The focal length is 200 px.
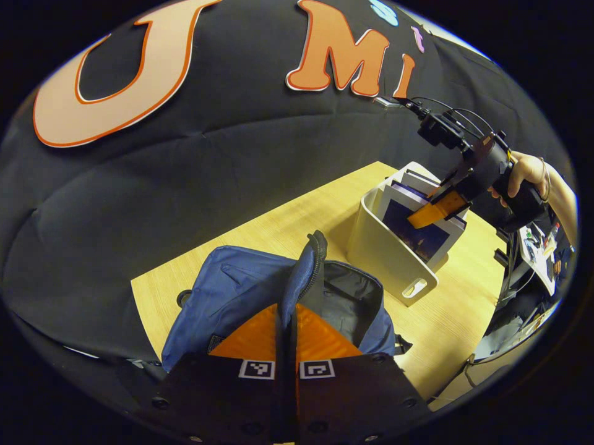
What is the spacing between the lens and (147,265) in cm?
37.4

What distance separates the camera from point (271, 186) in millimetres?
505

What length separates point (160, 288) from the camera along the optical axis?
14.63 inches

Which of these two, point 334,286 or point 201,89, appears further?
point 334,286

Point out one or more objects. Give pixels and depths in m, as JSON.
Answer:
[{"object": "books", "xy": [428, 241], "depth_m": 0.299}, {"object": "table", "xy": [304, 216], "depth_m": 0.588}, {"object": "blue schoolbag", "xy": [231, 296], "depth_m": 0.310}, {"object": "white bookshelf", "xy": [379, 247], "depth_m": 0.370}]

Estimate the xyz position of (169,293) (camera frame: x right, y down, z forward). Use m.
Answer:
(-0.299, 0.192, 0.371)

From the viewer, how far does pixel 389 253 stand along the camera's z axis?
0.35 m

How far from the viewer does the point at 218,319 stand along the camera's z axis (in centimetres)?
27.3

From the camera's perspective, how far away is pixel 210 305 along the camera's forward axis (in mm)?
285

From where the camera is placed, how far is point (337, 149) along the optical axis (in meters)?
0.58

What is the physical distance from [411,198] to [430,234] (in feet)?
0.26

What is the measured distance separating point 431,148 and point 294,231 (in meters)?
1.08

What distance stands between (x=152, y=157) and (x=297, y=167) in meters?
0.36

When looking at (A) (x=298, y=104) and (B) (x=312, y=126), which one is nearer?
(A) (x=298, y=104)

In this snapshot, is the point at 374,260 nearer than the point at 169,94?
No

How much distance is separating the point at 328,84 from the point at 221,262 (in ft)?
1.61

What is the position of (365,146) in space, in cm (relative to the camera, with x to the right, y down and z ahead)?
(27.2, -33.6, 68.8)

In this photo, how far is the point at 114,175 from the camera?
200 mm
